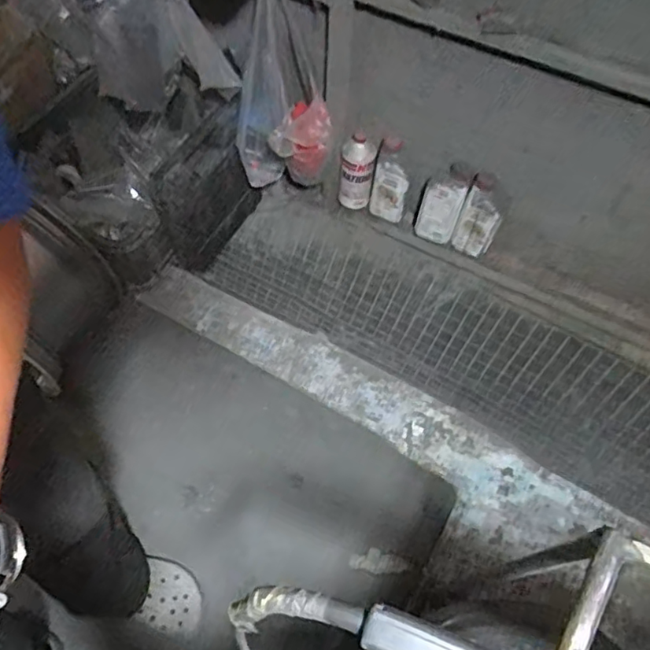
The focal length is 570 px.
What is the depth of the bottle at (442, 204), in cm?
135.0
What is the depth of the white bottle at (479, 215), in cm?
131.5
